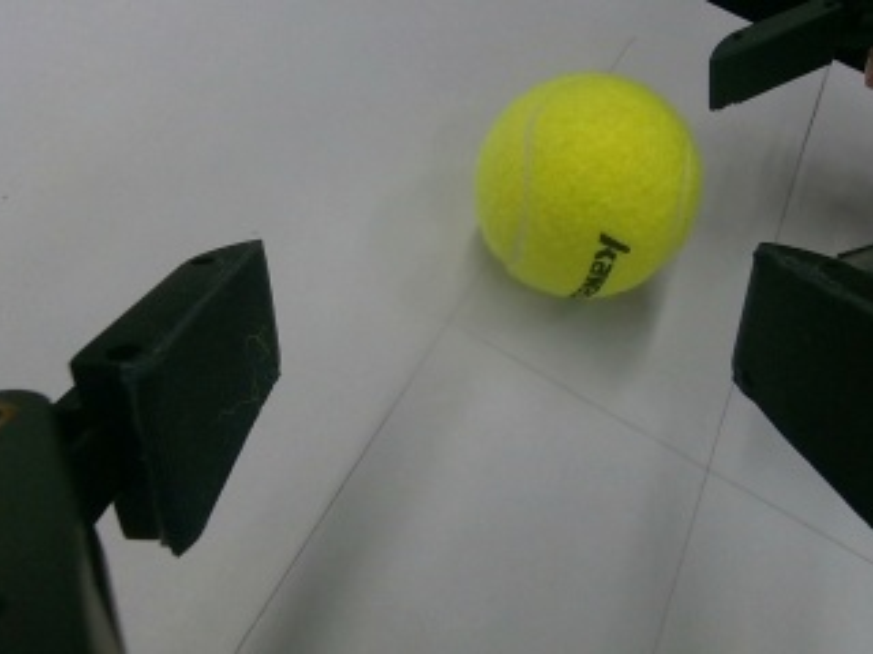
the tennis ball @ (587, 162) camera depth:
15 cm
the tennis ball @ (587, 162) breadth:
6 cm
